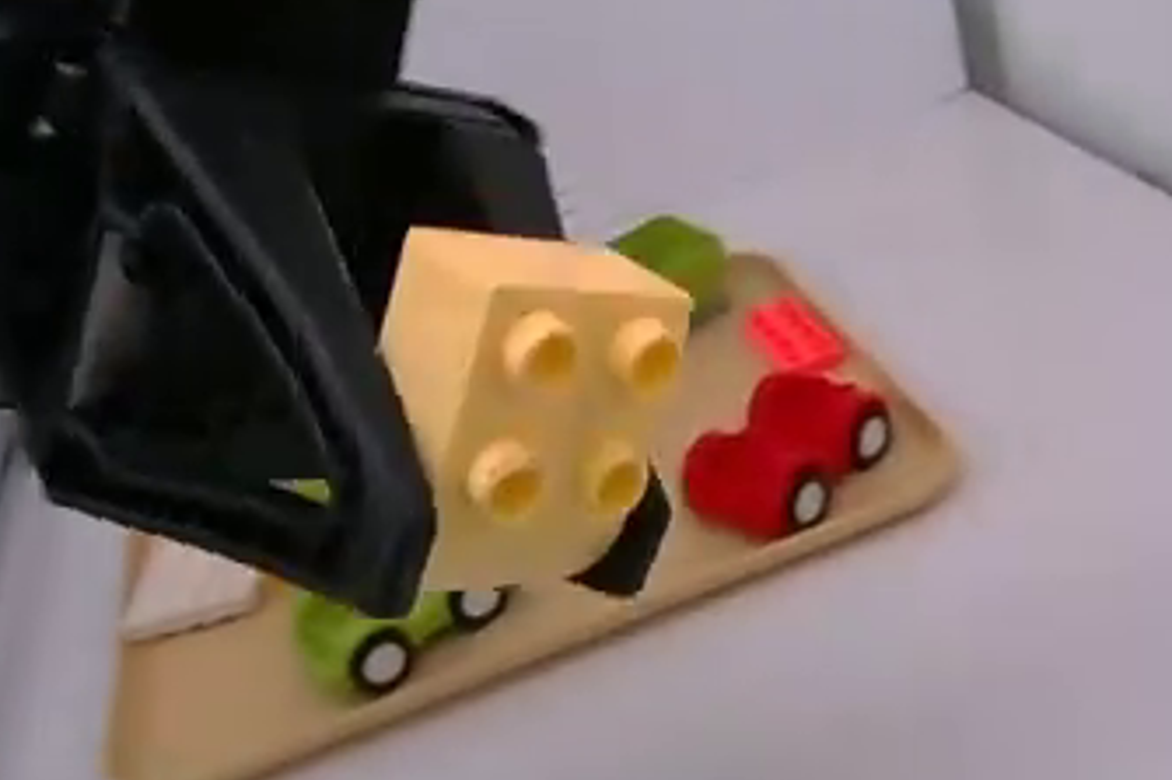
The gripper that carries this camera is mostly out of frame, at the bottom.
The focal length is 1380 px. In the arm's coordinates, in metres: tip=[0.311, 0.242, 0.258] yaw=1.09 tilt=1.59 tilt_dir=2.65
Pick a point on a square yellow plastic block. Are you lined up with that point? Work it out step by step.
Square yellow plastic block: pixel (533, 414)
Going straight down, the gripper lands: below the picture
Gap right in the picture ≈ -0.010 m
Gap up in the picture ≈ 0.068 m
Picture right, in the arm's axes = (cos(yaw), sin(yaw)) = (cos(1.09), sin(1.09)) = (0.462, 0.887)
Picture up, in the arm's axes = (-sin(yaw), cos(yaw)) = (-0.887, 0.462)
Move = gap right × picture right + gap up × picture up = -0.010 × (0.462, 0.887) + 0.068 × (-0.887, 0.462) = (-0.065, 0.023) m
New position = tip + move = (0.311, 0.242) + (-0.065, 0.023) = (0.246, 0.265) m
Length of the move = √((-0.065)² + 0.023²) = 0.069 m
Lined up (within 0.02 m)? 0.069 ≥ 0.02, so no
